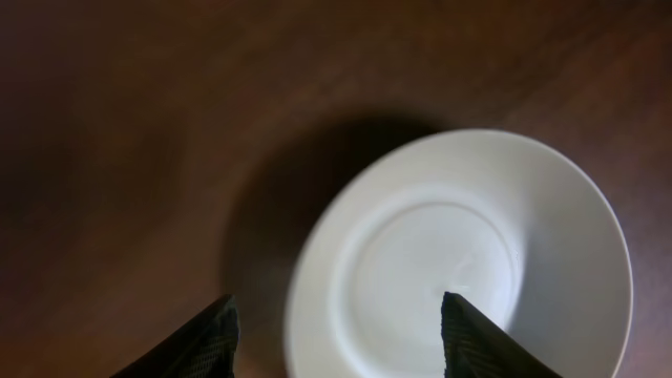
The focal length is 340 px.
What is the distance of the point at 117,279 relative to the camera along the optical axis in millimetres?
195

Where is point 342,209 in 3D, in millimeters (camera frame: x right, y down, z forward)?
(6, 13, 207)

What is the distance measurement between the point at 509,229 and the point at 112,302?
254 mm

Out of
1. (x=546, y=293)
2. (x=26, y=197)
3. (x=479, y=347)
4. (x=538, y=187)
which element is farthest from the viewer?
(x=546, y=293)

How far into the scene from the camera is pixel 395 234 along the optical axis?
22.0 cm

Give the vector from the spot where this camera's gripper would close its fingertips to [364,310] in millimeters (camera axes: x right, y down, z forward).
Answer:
(21, 44, 124)

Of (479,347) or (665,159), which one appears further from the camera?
(665,159)

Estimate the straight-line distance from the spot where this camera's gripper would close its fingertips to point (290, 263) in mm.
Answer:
120

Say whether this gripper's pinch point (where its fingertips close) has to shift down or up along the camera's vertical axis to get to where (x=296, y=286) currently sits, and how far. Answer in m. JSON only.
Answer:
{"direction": "down", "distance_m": 0.025}

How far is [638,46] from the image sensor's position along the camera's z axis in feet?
0.799

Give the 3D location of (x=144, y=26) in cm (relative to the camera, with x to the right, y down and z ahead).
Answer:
(-10.7, -9.1, 19.1)

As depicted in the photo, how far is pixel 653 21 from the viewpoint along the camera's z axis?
244 mm

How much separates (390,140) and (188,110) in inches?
4.83

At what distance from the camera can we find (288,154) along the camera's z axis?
0.681ft

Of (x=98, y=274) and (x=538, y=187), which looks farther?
(x=538, y=187)

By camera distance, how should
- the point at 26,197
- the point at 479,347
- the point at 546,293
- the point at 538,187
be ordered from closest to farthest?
the point at 479,347 < the point at 26,197 < the point at 538,187 < the point at 546,293

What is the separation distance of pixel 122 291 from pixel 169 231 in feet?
0.143

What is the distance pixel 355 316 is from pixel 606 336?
0.171 metres

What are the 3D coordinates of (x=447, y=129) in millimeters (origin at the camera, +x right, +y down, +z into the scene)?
(75, -38, 223)

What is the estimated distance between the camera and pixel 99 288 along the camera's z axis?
19.4 cm

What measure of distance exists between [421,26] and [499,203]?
12.6 centimetres

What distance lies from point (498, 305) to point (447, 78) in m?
0.158

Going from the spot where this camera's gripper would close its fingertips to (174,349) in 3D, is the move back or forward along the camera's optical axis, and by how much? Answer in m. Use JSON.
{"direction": "back", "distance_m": 0.030}

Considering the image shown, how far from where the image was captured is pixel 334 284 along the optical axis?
0.214 metres

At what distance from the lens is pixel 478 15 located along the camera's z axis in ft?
0.731

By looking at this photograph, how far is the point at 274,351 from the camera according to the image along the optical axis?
21.2 centimetres

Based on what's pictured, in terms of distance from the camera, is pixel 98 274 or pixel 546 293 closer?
pixel 98 274
